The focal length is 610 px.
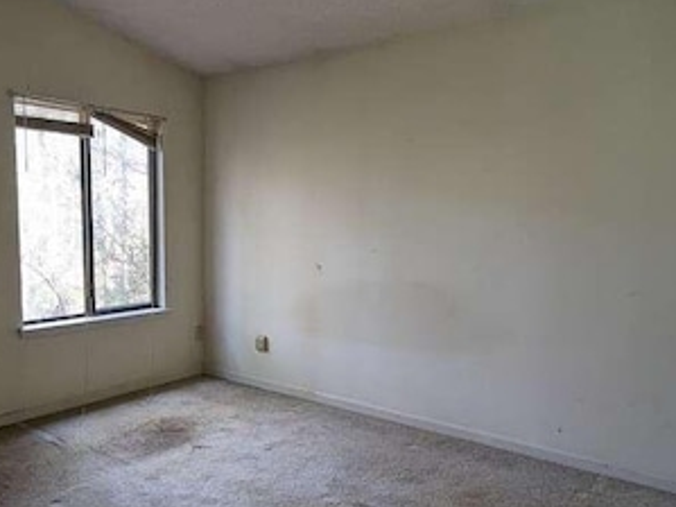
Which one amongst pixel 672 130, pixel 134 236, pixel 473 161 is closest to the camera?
pixel 672 130

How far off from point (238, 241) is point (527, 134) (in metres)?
2.18

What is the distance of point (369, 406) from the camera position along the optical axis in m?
4.05

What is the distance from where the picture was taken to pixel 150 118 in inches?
171

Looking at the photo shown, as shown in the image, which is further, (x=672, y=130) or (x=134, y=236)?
(x=134, y=236)

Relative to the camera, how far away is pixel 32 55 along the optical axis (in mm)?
3547

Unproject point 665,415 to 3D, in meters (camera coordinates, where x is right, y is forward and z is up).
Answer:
(1.53, 3.11, -0.78)

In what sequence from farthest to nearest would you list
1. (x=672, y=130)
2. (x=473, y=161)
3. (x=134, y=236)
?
(x=134, y=236) → (x=473, y=161) → (x=672, y=130)

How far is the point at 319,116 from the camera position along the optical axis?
4160mm

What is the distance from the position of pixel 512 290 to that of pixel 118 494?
2313 mm

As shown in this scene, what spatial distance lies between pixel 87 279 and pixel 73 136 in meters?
0.96

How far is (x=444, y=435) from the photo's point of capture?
3722 millimetres

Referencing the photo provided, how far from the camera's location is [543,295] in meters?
3.42

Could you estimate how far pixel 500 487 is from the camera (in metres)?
3.05

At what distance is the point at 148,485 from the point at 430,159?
7.86 feet

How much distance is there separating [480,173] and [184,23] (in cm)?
204

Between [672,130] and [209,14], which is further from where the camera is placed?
[209,14]

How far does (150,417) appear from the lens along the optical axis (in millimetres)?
3757

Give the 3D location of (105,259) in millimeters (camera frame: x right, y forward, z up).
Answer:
(-1657, 4143, -41)

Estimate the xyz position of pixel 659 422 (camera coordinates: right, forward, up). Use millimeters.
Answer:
(1509, 3125, -817)

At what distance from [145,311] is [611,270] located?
9.88 feet

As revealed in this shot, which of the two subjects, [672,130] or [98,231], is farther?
[98,231]

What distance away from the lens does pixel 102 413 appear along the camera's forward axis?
3.80 metres
